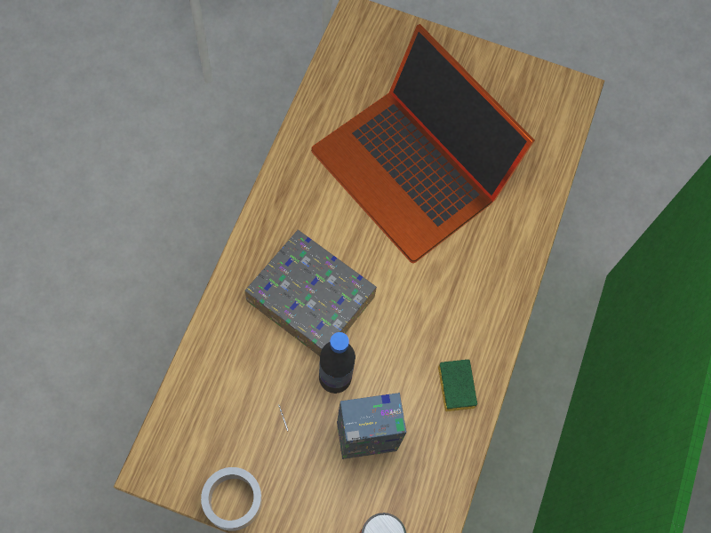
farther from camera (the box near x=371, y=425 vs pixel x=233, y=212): Pixel x=233, y=212
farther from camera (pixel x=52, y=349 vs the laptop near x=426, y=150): Pixel x=52, y=349
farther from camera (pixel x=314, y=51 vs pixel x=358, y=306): Pixel x=314, y=51
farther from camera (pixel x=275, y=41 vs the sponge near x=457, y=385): Pixel x=275, y=41
